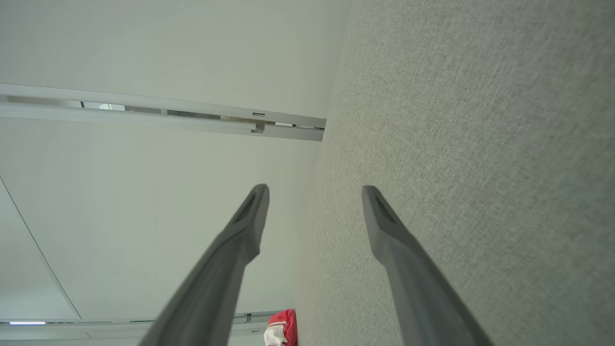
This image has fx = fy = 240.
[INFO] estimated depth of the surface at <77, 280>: 90 cm
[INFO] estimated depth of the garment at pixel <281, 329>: 55 cm
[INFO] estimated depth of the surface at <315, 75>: 67 cm
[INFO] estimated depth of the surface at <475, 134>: 13 cm
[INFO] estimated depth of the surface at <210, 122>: 69 cm
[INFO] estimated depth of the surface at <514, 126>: 11 cm
